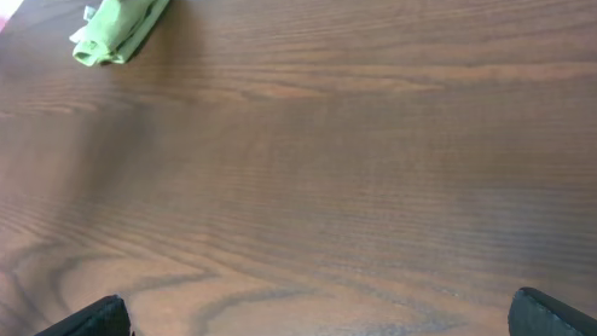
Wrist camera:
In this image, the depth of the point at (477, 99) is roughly 297 mm.
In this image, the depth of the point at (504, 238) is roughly 244 mm.
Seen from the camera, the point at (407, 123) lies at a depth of 315 mm.
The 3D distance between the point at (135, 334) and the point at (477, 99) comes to 343 mm.
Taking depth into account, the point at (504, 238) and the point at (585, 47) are 158 mm apart.
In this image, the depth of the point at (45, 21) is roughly 795 mm.
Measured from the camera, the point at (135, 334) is 337 mm away.
